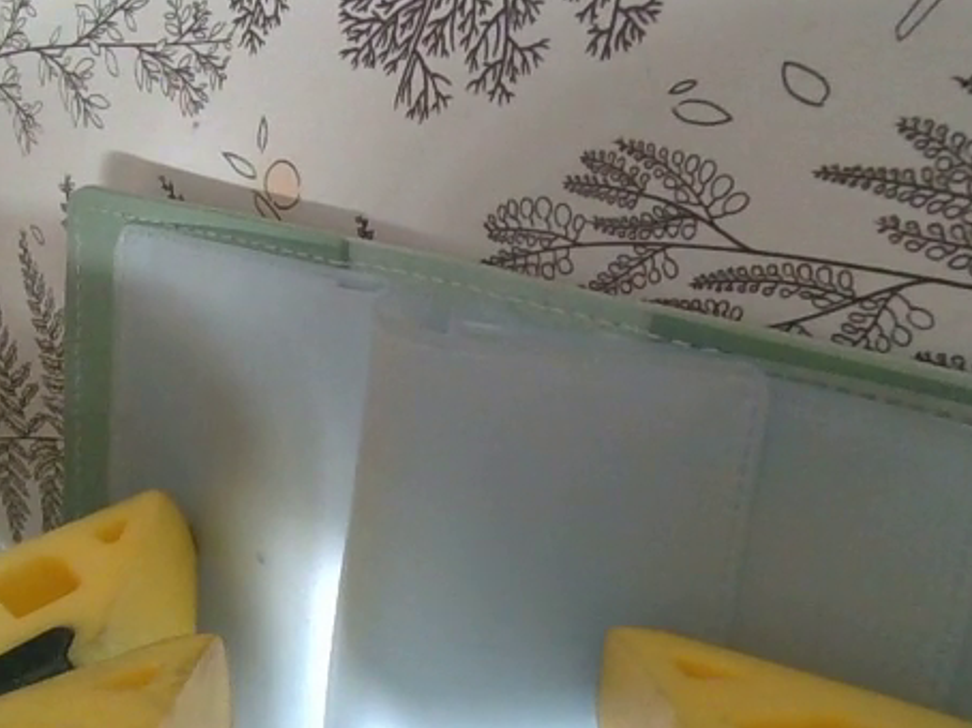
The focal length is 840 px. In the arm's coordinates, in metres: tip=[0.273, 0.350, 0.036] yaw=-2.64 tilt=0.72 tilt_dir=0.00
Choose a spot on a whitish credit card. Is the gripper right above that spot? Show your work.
Whitish credit card: pixel (570, 502)
Going straight down, the gripper lands at: (488, 620)
Error right in the picture ≈ 0.010 m
Error up in the picture ≈ 0.017 m
Picture right, in the arm's axes = (cos(yaw), sin(yaw)) = (cos(-2.64), sin(-2.64)) = (-0.877, -0.481)
Picture up, in the arm's axes = (-sin(yaw), cos(yaw)) = (0.481, -0.877)
Move = error right · picture right + error up · picture up = 0.010 · (-0.877, -0.481) + 0.017 · (0.481, -0.877) = (-0.001, -0.020) m
Target = tip + move = (0.273, 0.350) + (-0.001, -0.020) = (0.272, 0.330) m
Length of the move = √((-0.001)² + (-0.020)²) = 0.02002 m
Lined up (within 0.02 m)? 0.02002 ≥ 0.02, so no
